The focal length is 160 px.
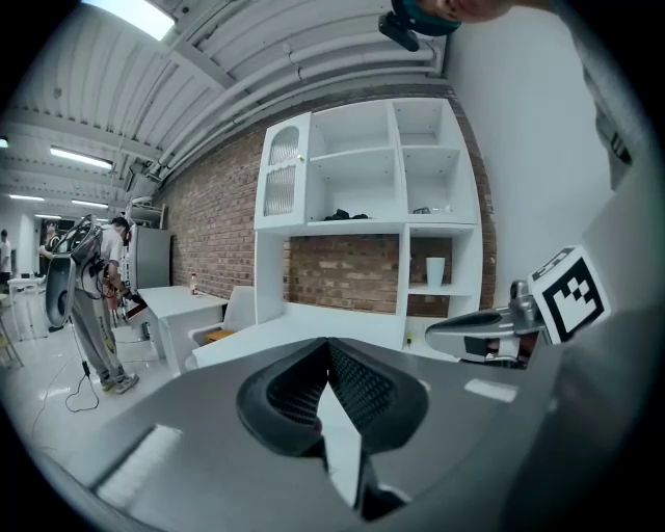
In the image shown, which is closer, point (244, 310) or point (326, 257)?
point (326, 257)

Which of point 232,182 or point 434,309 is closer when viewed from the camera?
point 434,309

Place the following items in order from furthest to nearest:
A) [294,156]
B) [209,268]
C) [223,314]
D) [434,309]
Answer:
[209,268] > [223,314] > [434,309] > [294,156]

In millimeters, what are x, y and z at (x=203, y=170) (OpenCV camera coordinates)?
(-1601, -1178, 1499)

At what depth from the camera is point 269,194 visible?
729 millimetres

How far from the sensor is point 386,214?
0.785 metres

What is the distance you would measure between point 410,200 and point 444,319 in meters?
0.635

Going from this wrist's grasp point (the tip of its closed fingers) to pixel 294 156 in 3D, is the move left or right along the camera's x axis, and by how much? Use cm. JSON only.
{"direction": "left", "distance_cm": 18.0}

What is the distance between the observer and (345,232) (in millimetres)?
801

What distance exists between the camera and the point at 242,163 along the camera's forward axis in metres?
1.237

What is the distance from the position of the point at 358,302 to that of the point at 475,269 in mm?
614

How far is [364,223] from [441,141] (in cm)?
67.8

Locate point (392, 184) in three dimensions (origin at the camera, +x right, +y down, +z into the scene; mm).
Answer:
(340, -431, 768)

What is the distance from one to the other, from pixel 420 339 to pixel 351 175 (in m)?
0.882

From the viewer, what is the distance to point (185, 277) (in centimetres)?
158.2

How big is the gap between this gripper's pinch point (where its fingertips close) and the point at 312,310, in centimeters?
84.0

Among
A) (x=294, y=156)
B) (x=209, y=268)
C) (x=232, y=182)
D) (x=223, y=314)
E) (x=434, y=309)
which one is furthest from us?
(x=209, y=268)

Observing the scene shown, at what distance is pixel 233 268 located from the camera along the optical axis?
1252 mm

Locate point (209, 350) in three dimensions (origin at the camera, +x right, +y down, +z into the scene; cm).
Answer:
(-45.9, 33.4, 46.8)

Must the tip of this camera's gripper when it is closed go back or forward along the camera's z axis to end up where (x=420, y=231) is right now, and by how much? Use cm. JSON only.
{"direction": "forward", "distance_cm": 47.1}

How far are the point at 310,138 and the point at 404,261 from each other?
729 mm

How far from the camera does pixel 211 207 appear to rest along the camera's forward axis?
4.541 feet

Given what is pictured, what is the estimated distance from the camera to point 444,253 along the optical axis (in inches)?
29.25

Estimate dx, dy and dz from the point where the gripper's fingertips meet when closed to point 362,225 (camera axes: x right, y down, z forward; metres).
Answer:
(0.129, -0.212, 0.533)

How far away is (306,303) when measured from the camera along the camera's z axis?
1.017 m

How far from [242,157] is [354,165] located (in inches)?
49.02

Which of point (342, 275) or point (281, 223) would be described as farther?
point (342, 275)
